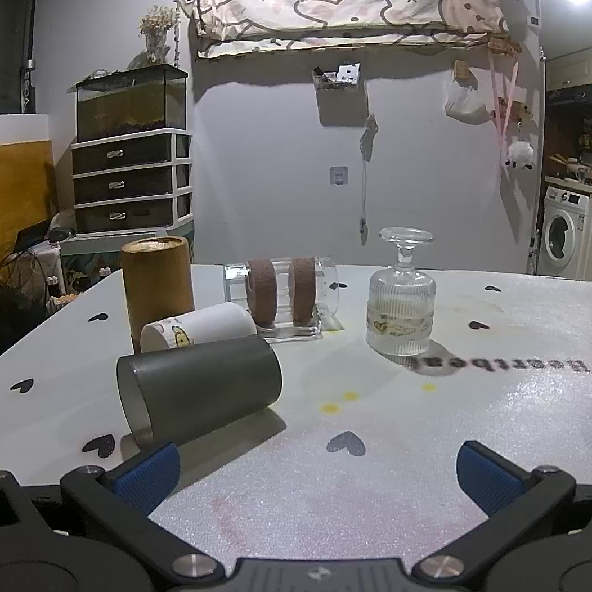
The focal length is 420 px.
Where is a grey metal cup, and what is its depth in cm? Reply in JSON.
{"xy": [179, 393], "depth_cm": 27.0}
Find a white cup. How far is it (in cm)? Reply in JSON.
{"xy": [217, 322], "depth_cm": 37.3}
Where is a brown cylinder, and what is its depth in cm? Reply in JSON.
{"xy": [157, 264], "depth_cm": 36.7}
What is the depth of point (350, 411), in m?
0.349
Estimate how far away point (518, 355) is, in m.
0.436
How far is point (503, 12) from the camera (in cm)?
92.7
